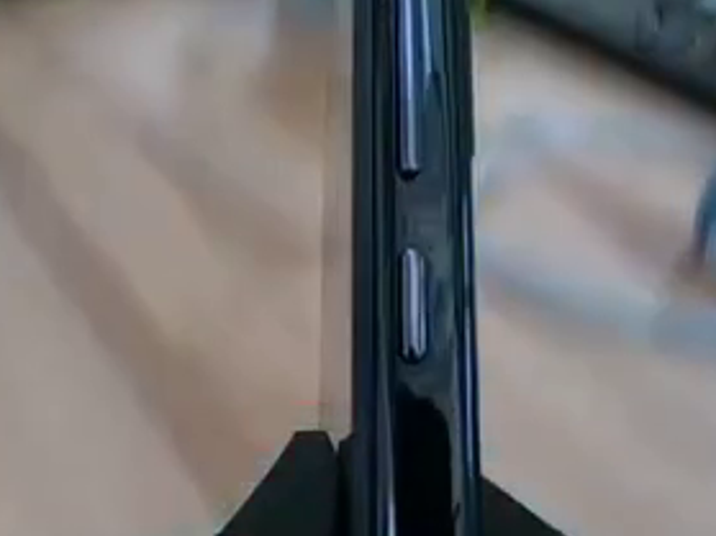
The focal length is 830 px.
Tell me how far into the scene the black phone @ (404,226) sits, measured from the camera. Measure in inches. 2.9
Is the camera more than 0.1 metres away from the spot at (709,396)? Yes.
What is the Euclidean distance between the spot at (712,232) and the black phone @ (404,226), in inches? 11.8
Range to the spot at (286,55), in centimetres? 49.9
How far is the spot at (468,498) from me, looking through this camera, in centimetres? 6.6
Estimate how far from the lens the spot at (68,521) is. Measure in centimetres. 20.5
